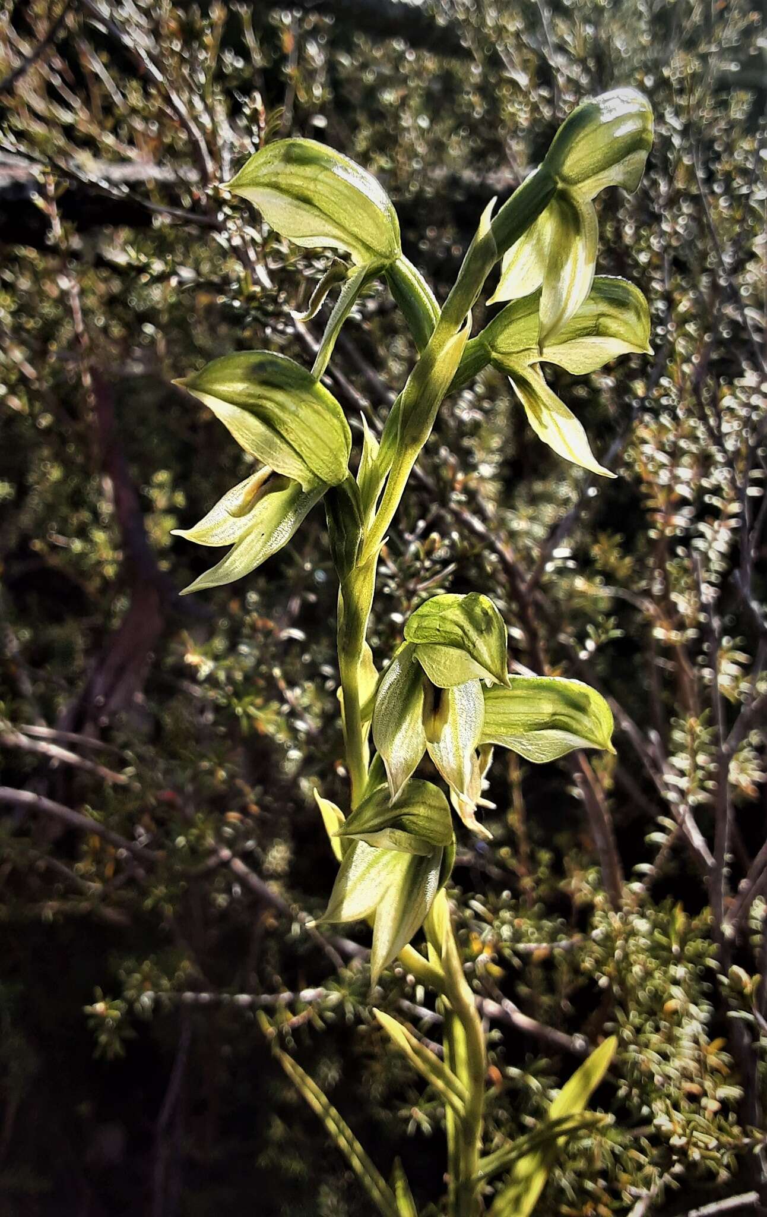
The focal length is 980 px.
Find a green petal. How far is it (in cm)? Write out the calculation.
Location: (320, 199)
Edges: (246, 162), (399, 240)
Span in pixels = √((399 − 246)² + (240 − 162)²) = 172 px
Real span ≈ 1.6 cm
Distance = focal length × real span / span in pixels = 980 × 1.6 / 172 = 9.1 cm
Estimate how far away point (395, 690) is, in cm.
9.3
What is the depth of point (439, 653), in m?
0.089
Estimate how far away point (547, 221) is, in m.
0.090
